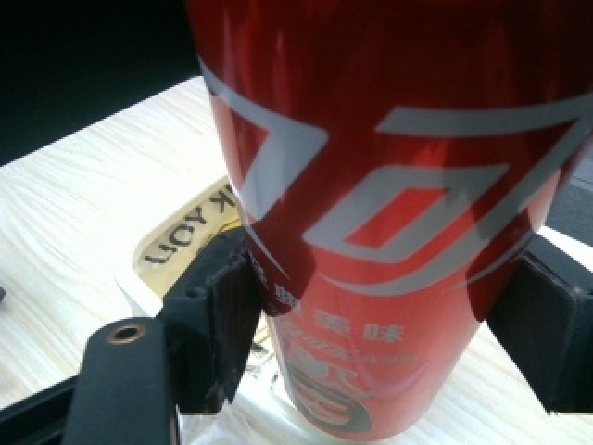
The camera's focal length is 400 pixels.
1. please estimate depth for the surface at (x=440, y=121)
0.041 metres.
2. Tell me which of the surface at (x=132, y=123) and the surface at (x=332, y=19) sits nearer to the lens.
The surface at (x=332, y=19).
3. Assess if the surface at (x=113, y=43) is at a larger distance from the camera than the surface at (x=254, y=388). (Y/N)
Y.
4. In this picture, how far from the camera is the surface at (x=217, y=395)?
0.076 metres.
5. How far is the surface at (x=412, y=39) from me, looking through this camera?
0.036 metres.
